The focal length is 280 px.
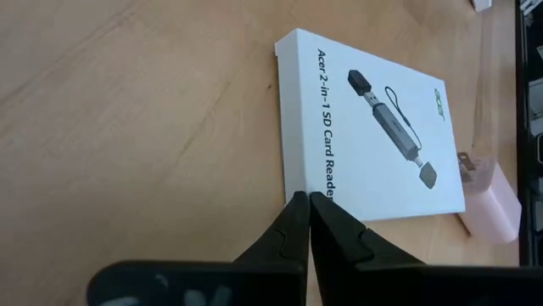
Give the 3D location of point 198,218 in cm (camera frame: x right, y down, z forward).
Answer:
(-2.3, 1.9, 8.3)

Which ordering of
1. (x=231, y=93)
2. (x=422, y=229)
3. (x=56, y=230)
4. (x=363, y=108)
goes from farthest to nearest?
1. (x=422, y=229)
2. (x=363, y=108)
3. (x=231, y=93)
4. (x=56, y=230)

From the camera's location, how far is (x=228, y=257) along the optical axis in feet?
0.280

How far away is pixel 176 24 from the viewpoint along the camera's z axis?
0.091 m

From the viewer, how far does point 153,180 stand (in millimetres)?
78

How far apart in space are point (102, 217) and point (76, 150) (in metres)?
0.019

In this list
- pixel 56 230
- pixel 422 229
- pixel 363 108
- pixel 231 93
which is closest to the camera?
pixel 56 230

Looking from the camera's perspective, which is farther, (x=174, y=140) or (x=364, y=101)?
(x=364, y=101)

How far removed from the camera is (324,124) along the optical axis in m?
0.110

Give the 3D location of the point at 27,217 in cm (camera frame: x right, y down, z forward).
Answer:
(-5.7, 1.4, 6.3)

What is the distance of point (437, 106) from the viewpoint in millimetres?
165

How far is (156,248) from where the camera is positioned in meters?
0.075

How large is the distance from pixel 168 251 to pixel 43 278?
27mm

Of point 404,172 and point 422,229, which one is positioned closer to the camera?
point 404,172

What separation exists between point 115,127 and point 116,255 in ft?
0.113

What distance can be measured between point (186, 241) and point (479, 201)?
7.23 inches

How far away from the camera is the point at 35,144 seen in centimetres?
6.6

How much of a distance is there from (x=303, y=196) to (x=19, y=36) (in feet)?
0.299

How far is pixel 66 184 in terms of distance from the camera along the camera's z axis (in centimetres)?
6.8

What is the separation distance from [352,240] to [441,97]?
0.148m

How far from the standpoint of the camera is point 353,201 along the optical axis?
11.1cm

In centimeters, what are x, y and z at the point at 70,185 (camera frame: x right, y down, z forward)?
(-5.1, 0.7, 6.8)

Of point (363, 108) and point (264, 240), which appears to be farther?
point (363, 108)
